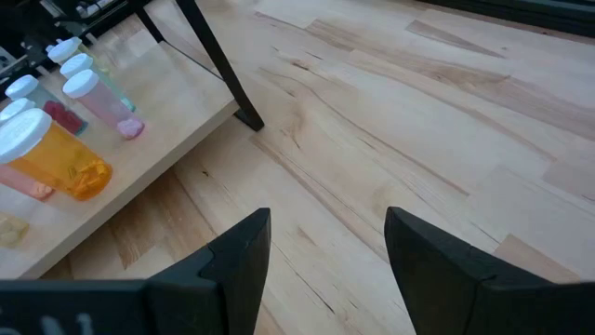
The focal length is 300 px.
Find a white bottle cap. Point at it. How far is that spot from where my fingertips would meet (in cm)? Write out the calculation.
Where the fingertips would meet: pixel (327, 220), depth ≈ 10.9 cm
White bottle cap: pixel (79, 85), depth ≈ 23.5 cm
Ahead = object depth − fingertip depth = 23.5 − 10.9 = 12.6 cm
Right of the fingertips ≈ -18.2 cm
Down from the fingertips ≈ -8.4 cm
Distance = √(ahead² + right² + down²) = √(12.6² + (-18.2)² + (-8.4)²) = 23.7 cm
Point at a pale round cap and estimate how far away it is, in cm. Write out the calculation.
Pixel: (79, 63)
Edges: (60, 72), (91, 57)
Apparent span = √((91 − 60)² + (72 − 57)²) = 34 px
Actual span ≈ 2.9 cm
Depth = focal length × actual span ÷ apparent span = 300 × 2.9 ÷ 34 = 25.6 cm
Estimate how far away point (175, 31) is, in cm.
49.4
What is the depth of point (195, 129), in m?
0.261
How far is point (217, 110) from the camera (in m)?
0.267
